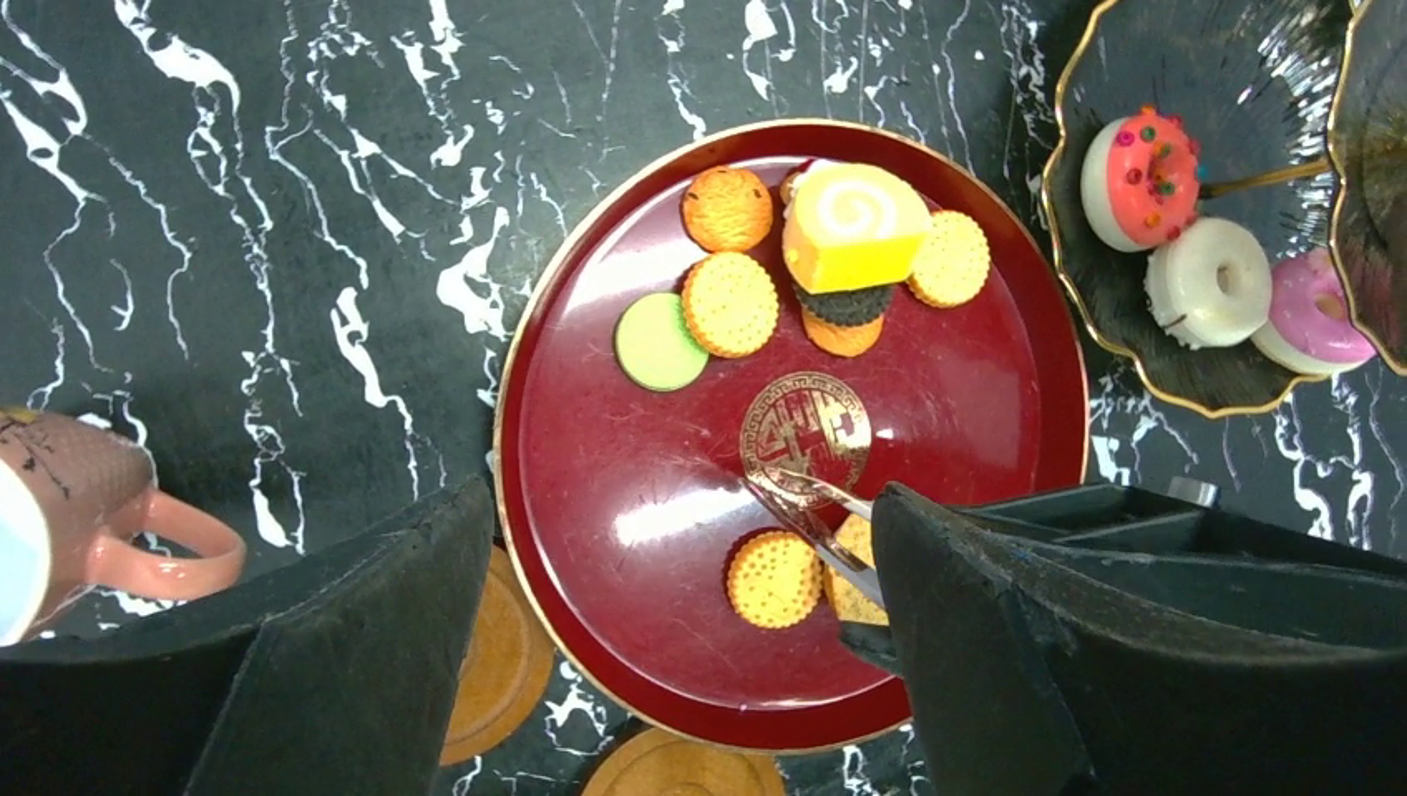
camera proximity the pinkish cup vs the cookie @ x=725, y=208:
pinkish cup
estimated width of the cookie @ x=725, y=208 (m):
0.044
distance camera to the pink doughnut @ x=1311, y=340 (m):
0.378
